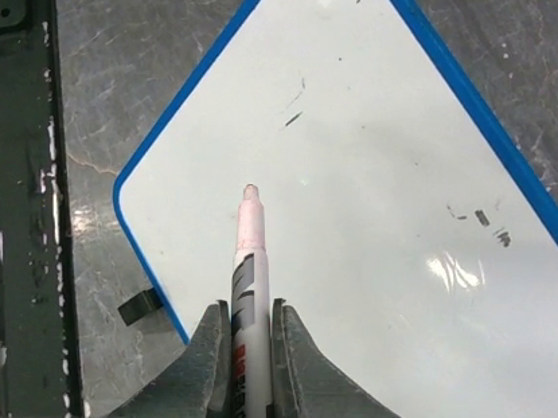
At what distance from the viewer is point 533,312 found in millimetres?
202

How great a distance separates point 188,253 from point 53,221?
117 millimetres

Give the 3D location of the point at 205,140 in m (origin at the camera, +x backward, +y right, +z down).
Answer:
(-0.285, -0.036, -0.033)

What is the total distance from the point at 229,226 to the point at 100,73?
0.17 m

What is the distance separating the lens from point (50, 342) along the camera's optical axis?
355 mm

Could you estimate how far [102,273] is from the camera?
36.3 centimetres

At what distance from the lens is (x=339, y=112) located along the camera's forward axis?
9.30 inches

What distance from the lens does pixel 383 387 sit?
0.809 ft

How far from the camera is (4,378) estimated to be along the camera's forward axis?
0.35 m

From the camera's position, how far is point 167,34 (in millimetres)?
396

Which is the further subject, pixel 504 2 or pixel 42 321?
pixel 504 2

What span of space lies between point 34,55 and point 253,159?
8.52 inches

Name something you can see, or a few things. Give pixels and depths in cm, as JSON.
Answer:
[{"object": "white marker", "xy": [249, 278], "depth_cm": 15.2}]

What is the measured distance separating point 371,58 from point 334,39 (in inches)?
0.72

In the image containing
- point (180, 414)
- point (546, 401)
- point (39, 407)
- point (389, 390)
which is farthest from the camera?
point (39, 407)

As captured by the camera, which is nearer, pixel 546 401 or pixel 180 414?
pixel 180 414

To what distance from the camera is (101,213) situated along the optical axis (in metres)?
0.37

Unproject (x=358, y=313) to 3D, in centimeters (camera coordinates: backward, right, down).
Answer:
(-24.8, 3.4, 4.5)
